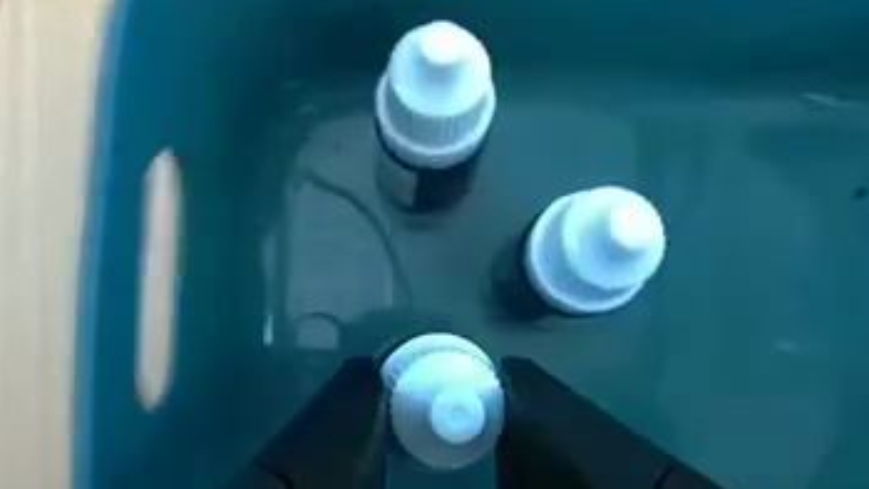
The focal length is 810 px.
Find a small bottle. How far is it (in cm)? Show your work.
Position in the image: (438, 93)
Edge pixels: (376, 117), (492, 117)
Size in pixels = 492 - 376 = 116 px
Real size: about 1.7 cm
Distance from the camera = focal length * real size / size in pixels = 810 * 1.7 / 116 = 11.9 cm
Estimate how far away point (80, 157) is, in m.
0.15
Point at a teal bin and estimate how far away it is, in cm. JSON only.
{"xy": [867, 110], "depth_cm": 15.0}
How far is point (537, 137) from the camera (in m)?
0.15
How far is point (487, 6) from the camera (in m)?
0.13
